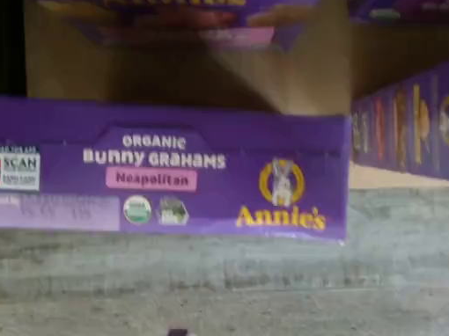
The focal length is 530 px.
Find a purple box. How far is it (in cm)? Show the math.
Location: (47, 164)
Opposite edges: (151, 231), (157, 107)
Size in the image = √((157 - 151)² + (231 - 107)²) = 124 px
Physical size ≈ 4.3 cm
Depth = focal length · physical size / size in the image = 530 · 4.3 / 124 = 18.4 cm
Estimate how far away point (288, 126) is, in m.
0.186
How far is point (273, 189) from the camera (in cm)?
18.4
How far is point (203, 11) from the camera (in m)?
0.269
